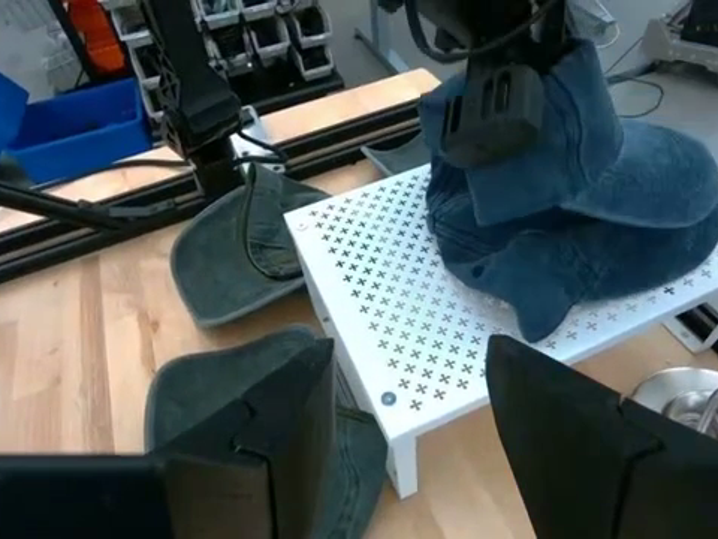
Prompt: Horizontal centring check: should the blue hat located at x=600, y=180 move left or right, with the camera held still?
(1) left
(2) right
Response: 1

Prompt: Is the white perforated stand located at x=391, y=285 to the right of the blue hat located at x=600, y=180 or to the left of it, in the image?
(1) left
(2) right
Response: 1

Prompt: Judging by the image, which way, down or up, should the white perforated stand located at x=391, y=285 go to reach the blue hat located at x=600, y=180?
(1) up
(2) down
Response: 1

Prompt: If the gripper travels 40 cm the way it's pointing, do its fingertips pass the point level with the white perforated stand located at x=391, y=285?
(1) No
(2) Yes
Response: 2

